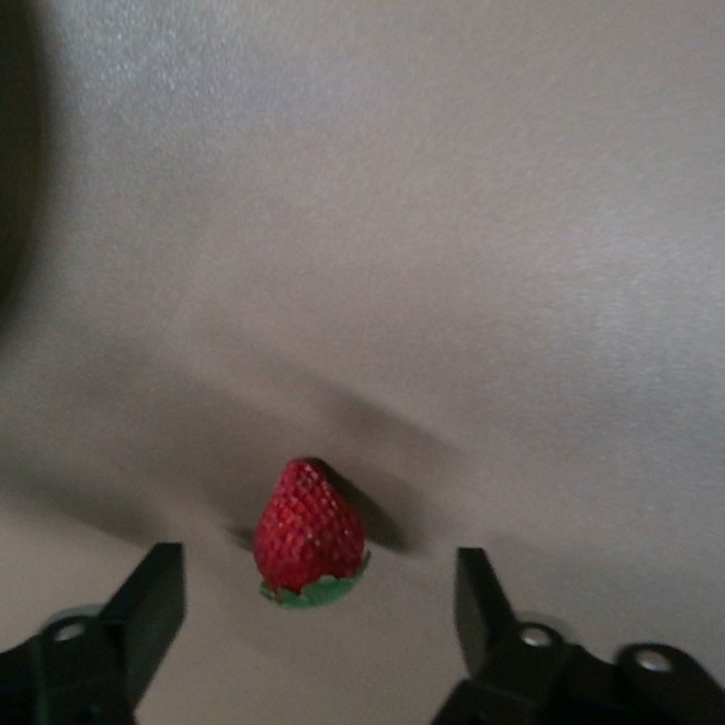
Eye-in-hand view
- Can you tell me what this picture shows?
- A red strawberry with a green leafy top sits on a plain greyish-beige surface, with two black gripper fingers at the bottom corners and a dark curved shape at the upper left edge.
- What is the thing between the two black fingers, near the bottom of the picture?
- A red strawberry with green leaves
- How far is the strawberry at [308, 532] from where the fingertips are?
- About 2.6 centimeters from the strawberry at [308, 532].
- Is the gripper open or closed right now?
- The gripper is open, with its two fingers spread apart.
